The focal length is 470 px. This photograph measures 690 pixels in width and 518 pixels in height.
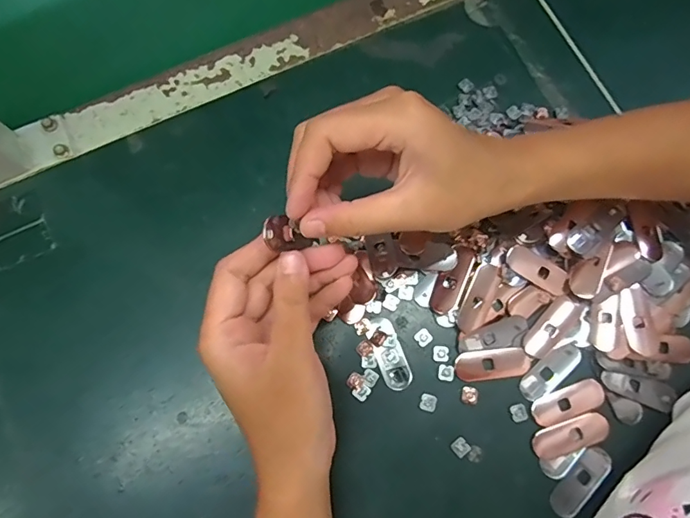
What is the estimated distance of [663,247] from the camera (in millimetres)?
335

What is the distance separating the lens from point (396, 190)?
23.0cm

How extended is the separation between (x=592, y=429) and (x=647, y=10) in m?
0.349

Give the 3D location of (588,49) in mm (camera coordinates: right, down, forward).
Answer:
(194, -167, 377)

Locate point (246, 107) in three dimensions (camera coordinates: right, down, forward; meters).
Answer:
(-0.075, -0.115, 0.359)

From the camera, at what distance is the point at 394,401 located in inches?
12.20

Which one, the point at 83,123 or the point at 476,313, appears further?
the point at 83,123

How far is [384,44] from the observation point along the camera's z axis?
375mm

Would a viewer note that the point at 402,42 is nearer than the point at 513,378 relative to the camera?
No

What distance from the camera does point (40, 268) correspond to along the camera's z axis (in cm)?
33.0

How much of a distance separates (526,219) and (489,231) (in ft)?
0.089

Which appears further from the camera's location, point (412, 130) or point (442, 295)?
point (442, 295)

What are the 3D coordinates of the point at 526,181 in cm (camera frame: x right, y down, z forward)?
(9.6, -4.1, 25.0)

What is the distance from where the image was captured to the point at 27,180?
346 mm

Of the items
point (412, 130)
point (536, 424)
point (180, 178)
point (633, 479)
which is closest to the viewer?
point (412, 130)

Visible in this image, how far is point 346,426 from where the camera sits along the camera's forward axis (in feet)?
1.001

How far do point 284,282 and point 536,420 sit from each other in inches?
7.61

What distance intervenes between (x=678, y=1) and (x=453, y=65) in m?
0.215

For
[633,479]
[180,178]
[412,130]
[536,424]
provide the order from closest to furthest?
[412,130] → [633,479] → [536,424] → [180,178]

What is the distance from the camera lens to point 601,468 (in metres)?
0.303

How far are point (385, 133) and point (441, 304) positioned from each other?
151mm

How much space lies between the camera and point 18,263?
331 mm

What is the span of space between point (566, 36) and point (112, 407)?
43.6 centimetres
